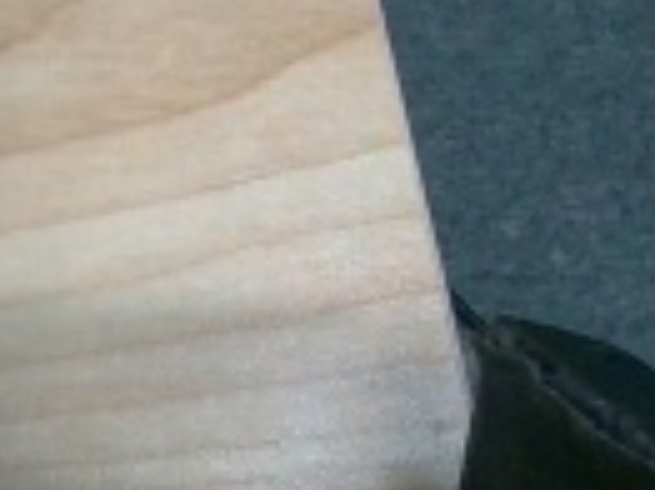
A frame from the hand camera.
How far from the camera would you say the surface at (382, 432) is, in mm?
115 millimeters
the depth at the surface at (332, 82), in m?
0.142 meters
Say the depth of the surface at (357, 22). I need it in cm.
14.9 centimeters
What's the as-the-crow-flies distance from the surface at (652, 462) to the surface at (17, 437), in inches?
2.4 inches
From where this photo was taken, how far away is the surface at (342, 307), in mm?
123 millimeters
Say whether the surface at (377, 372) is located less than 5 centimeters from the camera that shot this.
no
